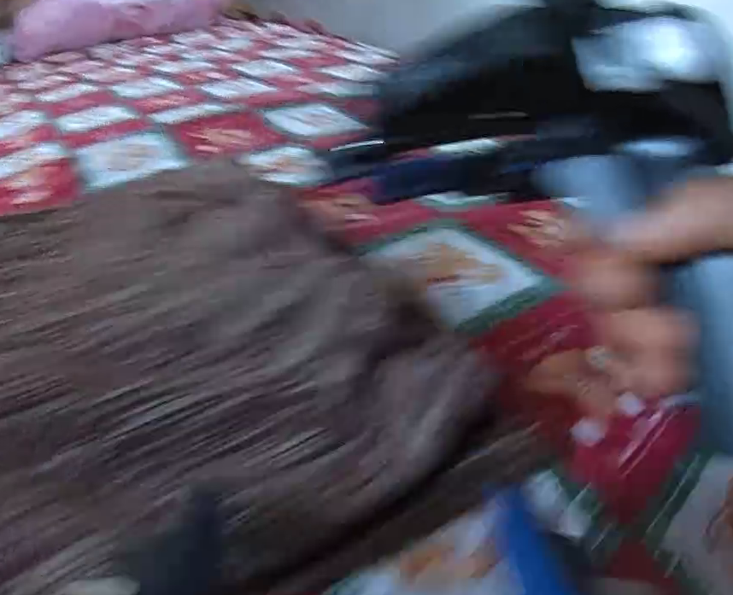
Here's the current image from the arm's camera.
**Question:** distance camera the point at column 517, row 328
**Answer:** Maybe 0.239 m.

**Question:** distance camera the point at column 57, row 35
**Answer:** Maybe 1.013 m.

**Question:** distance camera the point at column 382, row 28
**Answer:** Maybe 2.020 m.

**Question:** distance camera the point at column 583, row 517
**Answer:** Maybe 0.158 m.

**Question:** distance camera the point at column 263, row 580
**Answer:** Maybe 0.132 m.

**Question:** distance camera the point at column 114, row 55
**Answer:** Maybe 0.909 m.

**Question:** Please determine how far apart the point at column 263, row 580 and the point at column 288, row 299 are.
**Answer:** About 0.125 m apart.

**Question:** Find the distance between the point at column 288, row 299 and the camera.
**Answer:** 0.228 m, roughly.

